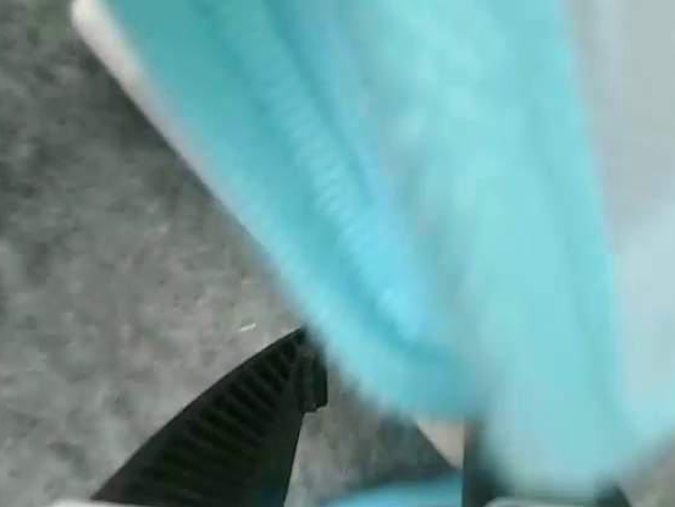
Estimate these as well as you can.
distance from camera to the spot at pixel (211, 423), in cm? 9.7 centimeters
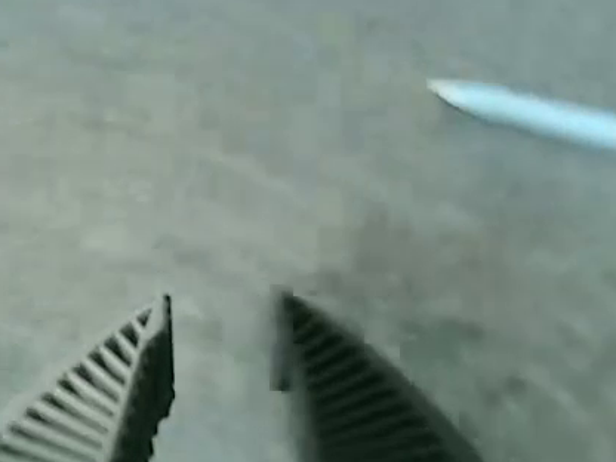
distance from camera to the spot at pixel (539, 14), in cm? 27.1 centimeters
